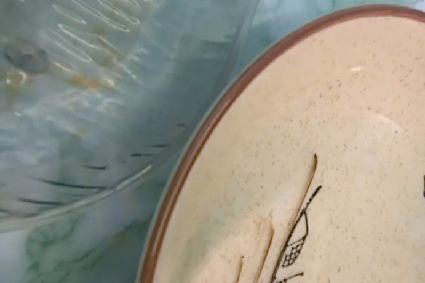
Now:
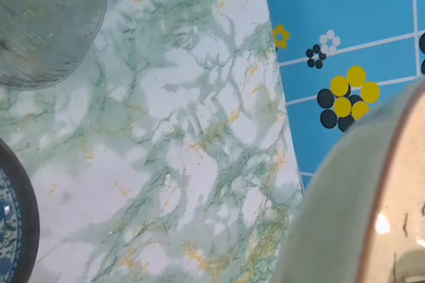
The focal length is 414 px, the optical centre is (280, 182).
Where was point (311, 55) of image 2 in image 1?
out of view
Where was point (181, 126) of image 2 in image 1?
out of view
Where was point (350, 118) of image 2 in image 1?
out of view
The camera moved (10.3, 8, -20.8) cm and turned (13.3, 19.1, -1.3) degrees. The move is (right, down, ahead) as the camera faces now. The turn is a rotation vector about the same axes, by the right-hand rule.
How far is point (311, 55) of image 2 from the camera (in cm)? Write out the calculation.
In image 1: out of view, so can't triangulate
Depth by eye ≈ 61.0 cm
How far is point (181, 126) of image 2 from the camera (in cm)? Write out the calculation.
In image 1: out of view, so can't triangulate
Depth by eye ≈ 42.2 cm
